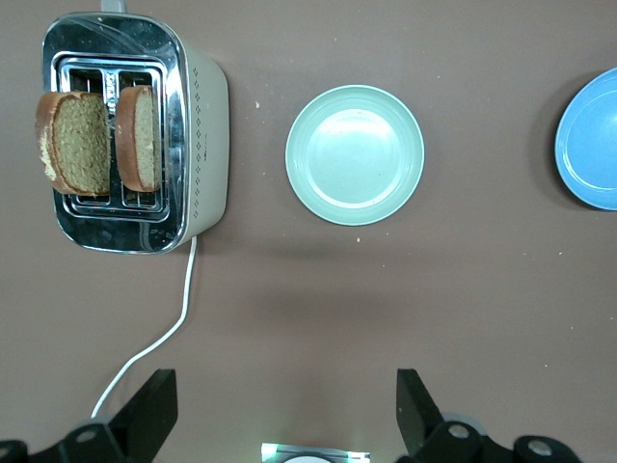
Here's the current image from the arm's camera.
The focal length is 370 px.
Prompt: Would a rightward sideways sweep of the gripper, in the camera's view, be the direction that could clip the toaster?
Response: no

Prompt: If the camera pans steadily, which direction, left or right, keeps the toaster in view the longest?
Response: left

